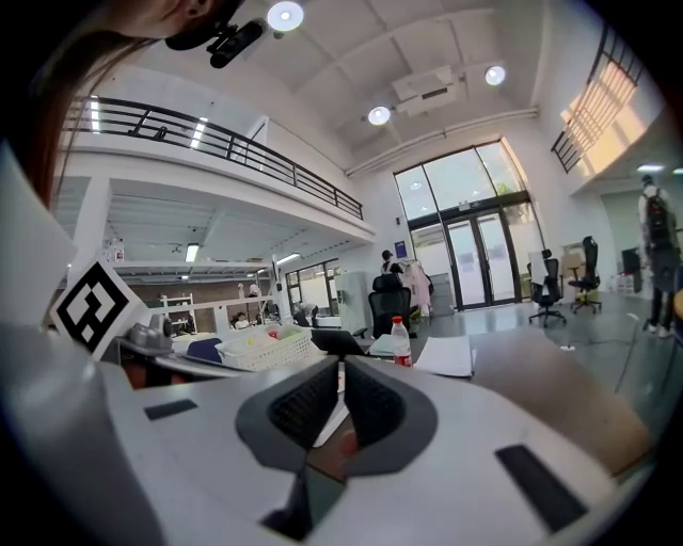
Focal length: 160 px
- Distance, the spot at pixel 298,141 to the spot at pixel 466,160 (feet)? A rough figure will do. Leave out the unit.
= 15
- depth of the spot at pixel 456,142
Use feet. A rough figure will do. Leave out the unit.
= 10
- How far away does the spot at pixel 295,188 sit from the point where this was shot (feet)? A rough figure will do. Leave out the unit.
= 7
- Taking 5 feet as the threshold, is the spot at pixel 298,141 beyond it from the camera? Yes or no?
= yes
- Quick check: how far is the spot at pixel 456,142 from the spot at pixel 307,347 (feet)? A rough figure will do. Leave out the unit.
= 19
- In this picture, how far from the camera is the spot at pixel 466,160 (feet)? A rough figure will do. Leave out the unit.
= 11
